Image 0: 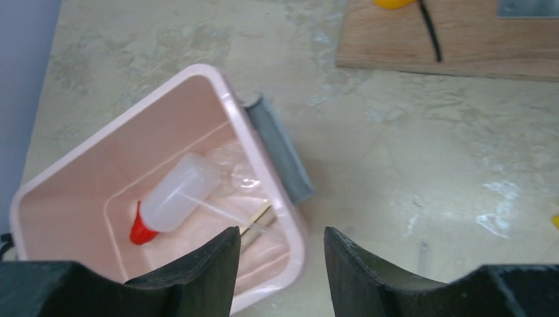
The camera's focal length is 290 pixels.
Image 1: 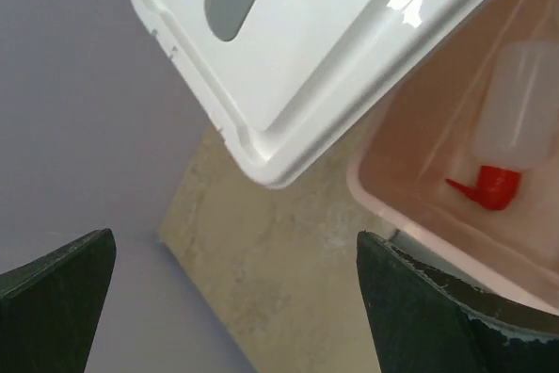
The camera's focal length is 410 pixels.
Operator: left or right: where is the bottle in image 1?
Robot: Right
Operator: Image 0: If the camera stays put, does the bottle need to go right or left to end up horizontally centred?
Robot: Right
